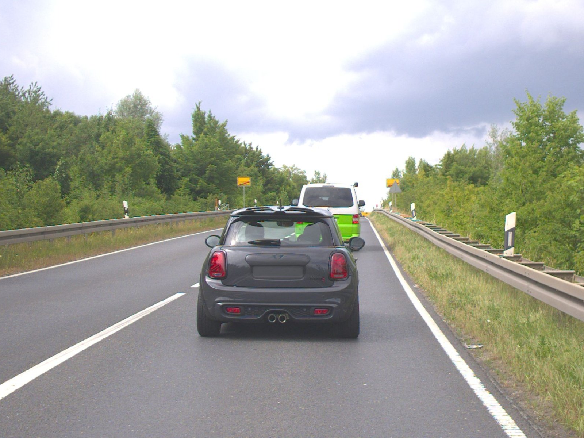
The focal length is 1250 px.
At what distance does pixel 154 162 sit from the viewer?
62.8 meters

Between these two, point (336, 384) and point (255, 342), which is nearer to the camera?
point (336, 384)

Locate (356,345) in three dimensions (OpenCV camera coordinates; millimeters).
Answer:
(664, 1300, 12979)

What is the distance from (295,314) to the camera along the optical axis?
12667 millimetres

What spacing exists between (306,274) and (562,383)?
3845 mm

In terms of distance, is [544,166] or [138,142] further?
[138,142]

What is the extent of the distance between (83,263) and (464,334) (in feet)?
49.2

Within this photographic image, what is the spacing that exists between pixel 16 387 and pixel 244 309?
3.33m

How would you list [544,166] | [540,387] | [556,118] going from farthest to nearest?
[556,118], [544,166], [540,387]

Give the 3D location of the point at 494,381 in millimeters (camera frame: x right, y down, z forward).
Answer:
(1716, 1375, 10620)

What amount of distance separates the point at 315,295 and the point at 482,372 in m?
2.21

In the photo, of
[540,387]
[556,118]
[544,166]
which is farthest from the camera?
[556,118]

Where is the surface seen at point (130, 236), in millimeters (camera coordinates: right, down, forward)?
(-5049, 547, 39166)

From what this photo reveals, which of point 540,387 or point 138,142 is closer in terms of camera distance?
point 540,387

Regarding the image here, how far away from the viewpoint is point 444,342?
13.3 m

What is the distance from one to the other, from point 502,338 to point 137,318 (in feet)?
15.8

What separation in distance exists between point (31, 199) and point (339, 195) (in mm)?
9260

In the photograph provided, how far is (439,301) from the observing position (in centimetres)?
1893

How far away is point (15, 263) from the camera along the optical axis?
25.0m

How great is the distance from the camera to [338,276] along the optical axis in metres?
12.7

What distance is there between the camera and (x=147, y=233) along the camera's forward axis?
42131 millimetres

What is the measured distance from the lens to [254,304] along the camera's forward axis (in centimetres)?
1269

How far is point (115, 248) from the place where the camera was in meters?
33.2
